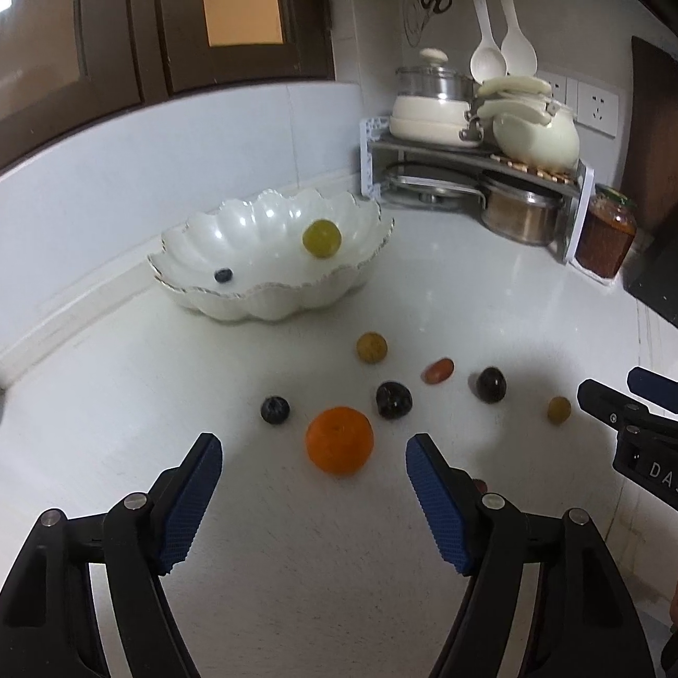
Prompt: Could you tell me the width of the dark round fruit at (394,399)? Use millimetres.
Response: 27

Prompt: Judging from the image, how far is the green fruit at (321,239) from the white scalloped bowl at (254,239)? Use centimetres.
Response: 12

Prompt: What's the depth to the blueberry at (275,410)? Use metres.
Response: 0.24

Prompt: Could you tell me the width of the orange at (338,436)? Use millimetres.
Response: 43

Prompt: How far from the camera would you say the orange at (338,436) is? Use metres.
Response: 0.19

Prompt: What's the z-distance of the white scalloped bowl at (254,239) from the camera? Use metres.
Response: 0.44

